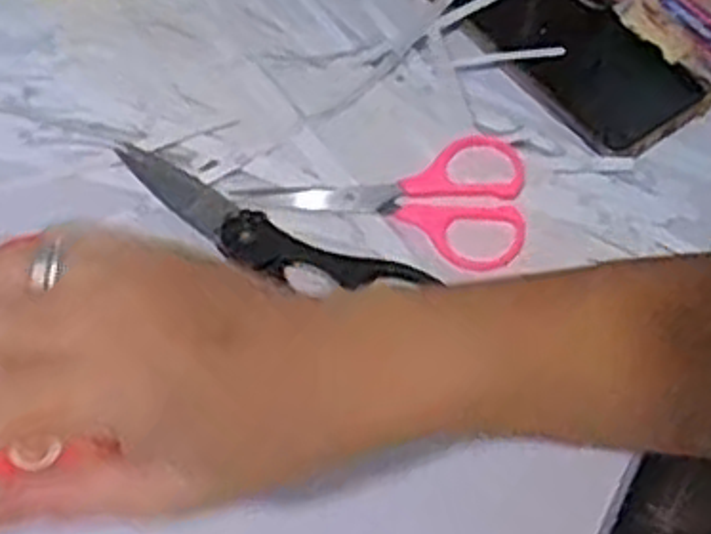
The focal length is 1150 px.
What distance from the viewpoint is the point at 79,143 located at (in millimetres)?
585

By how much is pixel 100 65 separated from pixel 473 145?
200 mm

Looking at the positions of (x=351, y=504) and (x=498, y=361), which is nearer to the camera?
(x=498, y=361)

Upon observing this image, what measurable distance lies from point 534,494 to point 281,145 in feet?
0.697

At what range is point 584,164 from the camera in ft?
1.889

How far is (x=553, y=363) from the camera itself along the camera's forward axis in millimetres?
379

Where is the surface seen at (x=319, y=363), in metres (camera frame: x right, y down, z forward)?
(-0.010, 0.028, 0.342)

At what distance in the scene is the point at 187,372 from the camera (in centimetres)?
32.1

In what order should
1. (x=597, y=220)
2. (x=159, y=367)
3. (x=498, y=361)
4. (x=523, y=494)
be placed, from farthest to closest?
1. (x=597, y=220)
2. (x=523, y=494)
3. (x=498, y=361)
4. (x=159, y=367)

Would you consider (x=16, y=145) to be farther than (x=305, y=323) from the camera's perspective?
Yes

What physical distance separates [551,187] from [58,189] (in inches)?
9.59

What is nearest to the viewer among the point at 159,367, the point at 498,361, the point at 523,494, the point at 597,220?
the point at 159,367

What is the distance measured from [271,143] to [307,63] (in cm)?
5.5

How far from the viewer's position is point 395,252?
1.823 feet

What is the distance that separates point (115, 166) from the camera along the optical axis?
1.889 ft

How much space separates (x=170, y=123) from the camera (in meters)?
0.584

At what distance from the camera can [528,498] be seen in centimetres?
47.7

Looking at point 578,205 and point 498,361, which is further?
point 578,205

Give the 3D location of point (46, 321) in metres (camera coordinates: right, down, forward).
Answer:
(-0.085, 0.015, 0.328)

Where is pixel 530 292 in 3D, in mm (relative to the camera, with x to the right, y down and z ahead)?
(59, 9, 388)

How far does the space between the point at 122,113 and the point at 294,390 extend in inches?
11.60

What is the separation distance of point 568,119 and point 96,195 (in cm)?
24.7

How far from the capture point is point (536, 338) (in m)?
0.379
